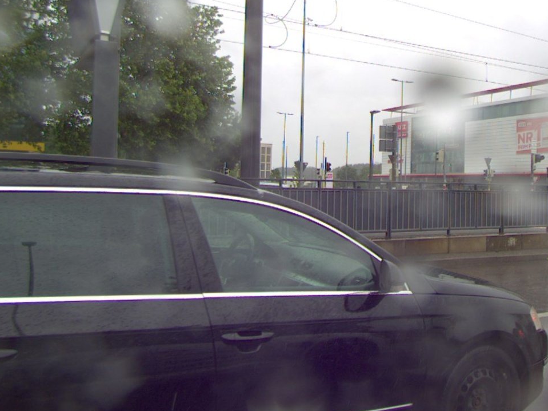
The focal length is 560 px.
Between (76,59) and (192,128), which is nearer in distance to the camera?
(76,59)

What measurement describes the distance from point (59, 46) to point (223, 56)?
416 inches

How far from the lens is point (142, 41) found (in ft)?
119

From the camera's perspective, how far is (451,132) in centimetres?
2566

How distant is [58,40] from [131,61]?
20.4 ft

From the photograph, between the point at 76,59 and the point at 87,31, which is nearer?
the point at 87,31

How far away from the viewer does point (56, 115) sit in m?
34.8

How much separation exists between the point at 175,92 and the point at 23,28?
1042 centimetres

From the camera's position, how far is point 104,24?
7.83m

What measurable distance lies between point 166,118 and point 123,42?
21.6 feet

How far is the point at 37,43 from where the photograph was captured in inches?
1398

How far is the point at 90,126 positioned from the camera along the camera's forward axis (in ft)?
25.1

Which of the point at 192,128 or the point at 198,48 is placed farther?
the point at 198,48

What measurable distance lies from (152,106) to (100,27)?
28556 millimetres

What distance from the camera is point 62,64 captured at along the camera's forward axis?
37250 millimetres

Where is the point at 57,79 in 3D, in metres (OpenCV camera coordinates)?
(-13.89, -7.83, 37.02)

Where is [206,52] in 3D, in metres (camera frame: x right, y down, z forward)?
(-4.54, -9.88, 37.75)

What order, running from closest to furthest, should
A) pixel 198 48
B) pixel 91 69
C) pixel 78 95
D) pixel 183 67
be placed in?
pixel 91 69 → pixel 78 95 → pixel 183 67 → pixel 198 48

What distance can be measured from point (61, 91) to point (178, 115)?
22.7 ft

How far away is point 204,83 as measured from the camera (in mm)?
37945

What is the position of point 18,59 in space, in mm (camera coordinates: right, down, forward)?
(-13855, -7717, 31459)

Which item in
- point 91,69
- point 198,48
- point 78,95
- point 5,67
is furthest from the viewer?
point 198,48

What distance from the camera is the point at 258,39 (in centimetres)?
888
